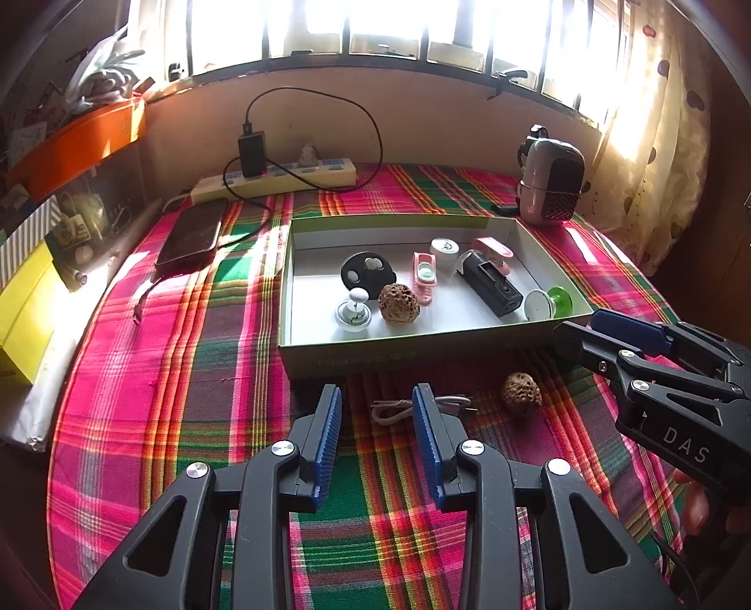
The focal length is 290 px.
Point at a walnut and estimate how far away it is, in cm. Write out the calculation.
Position in the image: (398, 303)
Edge pixels: (394, 283), (404, 324)
Size in the image = sqrt((404 - 394)^2 + (324 - 283)^2) = 42 px
Real size: about 2.9 cm
Depth = focal length * real size / size in the image = 290 * 2.9 / 42 = 20.0 cm
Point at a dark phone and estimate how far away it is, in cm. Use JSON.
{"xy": [193, 237], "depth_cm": 26.9}
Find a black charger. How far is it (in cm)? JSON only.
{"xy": [253, 154], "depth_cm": 34.7}
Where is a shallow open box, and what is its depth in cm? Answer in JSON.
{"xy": [413, 341], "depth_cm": 16.5}
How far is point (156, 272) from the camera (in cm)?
24.3
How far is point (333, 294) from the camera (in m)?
0.230
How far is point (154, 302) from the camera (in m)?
0.215
